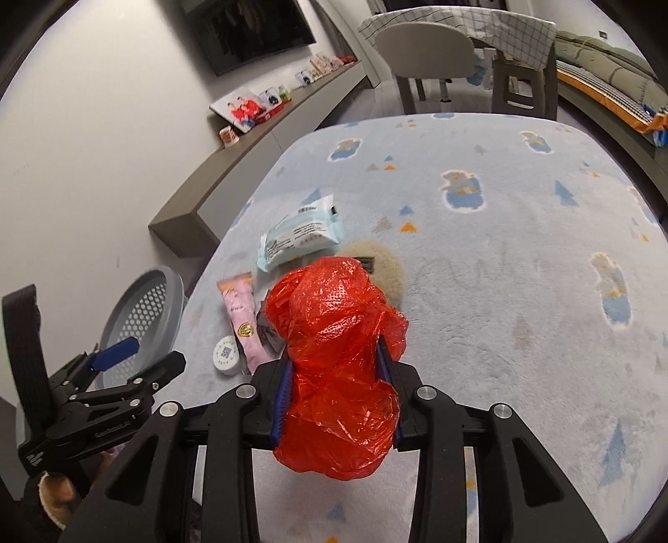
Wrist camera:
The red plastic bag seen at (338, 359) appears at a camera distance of 98 millimeters.
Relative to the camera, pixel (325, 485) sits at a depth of 146 millimeters.
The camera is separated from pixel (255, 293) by 278 millimeters.
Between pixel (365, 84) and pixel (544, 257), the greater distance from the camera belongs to pixel (365, 84).
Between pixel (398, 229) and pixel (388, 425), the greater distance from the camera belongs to pixel (398, 229).
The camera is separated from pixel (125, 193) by 652 millimeters.
